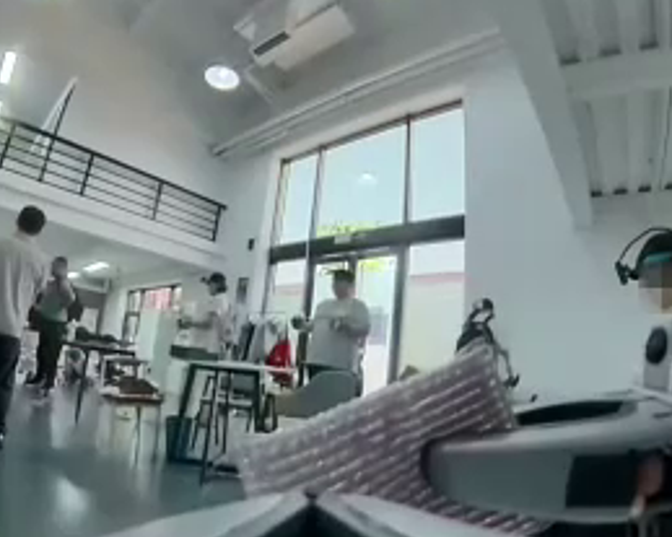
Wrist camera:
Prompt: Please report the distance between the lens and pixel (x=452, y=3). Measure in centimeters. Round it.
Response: 449 centimeters

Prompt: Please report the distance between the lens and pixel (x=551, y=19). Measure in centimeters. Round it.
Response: 178 centimeters

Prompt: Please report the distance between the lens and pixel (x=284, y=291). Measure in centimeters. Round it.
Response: 604 centimeters

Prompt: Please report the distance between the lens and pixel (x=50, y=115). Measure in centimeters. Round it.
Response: 471 centimeters

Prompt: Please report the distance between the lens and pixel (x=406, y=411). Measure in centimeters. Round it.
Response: 14 centimeters

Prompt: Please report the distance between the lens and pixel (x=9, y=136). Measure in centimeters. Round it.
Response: 423 centimeters

